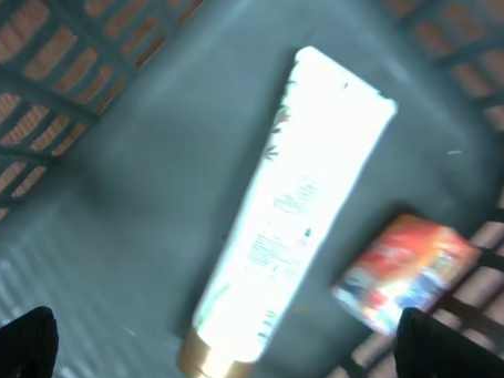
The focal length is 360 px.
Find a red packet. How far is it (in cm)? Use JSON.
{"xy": [409, 272], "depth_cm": 20.3}
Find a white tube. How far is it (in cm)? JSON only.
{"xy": [292, 211], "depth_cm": 20.6}
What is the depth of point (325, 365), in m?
0.255
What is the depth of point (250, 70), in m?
0.235
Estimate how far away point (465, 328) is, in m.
0.197
